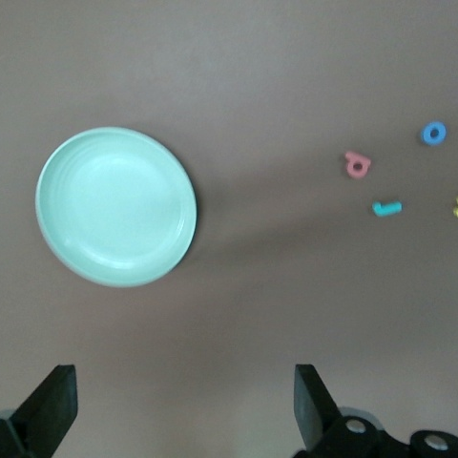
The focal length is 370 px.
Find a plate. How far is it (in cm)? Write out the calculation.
Pixel: (116, 202)
Opposite edges: (36, 206), (196, 206)
Apparent size = 196 − 36 = 160 px
Real size ≈ 19.7 cm
Depth = focal length × real size ÷ apparent size = 370 × 19.7 ÷ 160 = 45.6 cm
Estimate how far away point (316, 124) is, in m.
0.431
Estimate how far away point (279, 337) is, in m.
0.520
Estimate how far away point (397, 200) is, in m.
0.454
